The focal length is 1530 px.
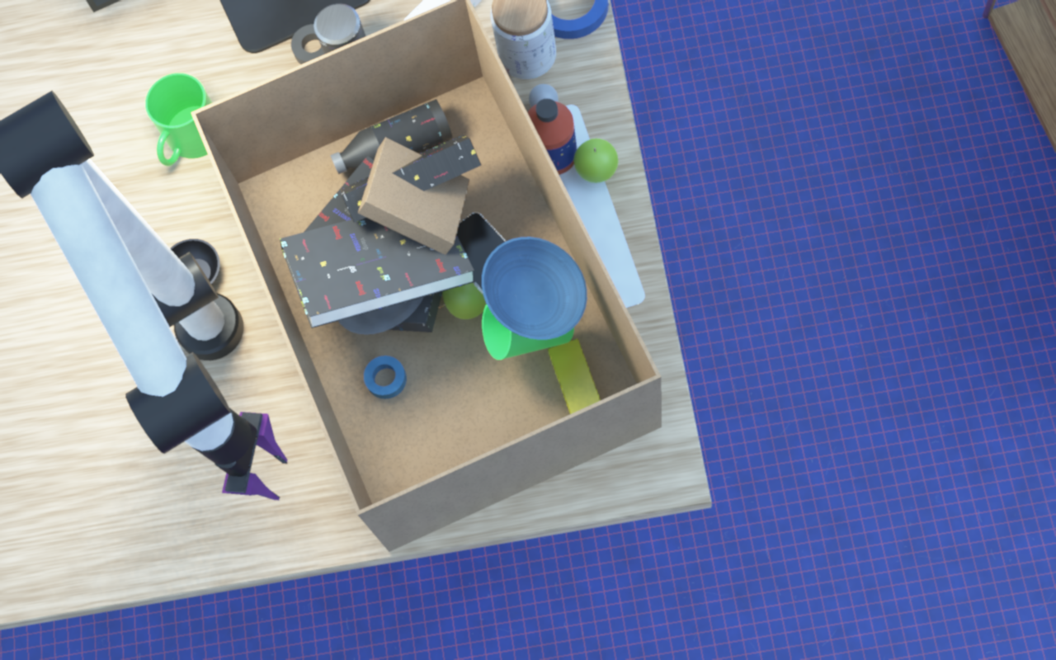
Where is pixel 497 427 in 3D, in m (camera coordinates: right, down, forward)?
(-0.042, 0.132, 2.067)

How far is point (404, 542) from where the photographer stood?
201.5 cm

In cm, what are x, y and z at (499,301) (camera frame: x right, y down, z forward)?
(-3.7, -3.7, 197.1)

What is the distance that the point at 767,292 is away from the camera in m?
2.978

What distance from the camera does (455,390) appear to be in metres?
2.090

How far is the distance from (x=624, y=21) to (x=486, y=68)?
1114 millimetres

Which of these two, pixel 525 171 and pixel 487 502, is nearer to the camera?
pixel 487 502

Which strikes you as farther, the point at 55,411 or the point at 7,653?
the point at 7,653

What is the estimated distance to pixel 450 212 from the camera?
2025 millimetres

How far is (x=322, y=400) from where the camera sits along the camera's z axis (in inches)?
78.84

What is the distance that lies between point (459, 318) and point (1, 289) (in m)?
0.677

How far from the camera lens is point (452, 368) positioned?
2.101m

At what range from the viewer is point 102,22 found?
7.685 feet

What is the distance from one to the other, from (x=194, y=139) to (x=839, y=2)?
1.551 meters

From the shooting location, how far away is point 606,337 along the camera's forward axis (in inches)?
82.55

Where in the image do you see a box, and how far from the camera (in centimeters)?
[412, 203], 200.0 centimeters

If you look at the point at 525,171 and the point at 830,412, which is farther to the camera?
the point at 830,412

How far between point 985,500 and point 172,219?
1553 mm
